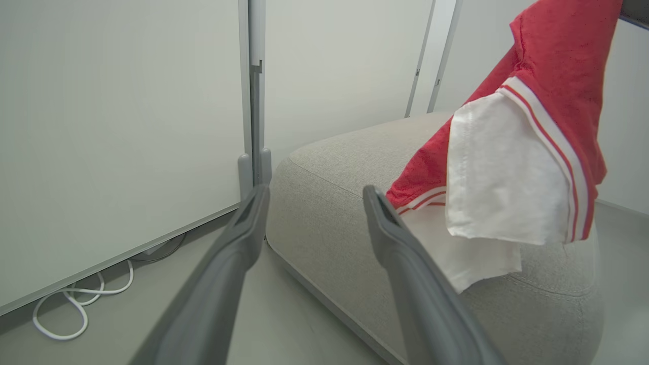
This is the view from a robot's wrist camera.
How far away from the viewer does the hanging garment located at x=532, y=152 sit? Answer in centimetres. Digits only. 20.1
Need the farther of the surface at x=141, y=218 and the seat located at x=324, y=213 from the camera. surface at x=141, y=218
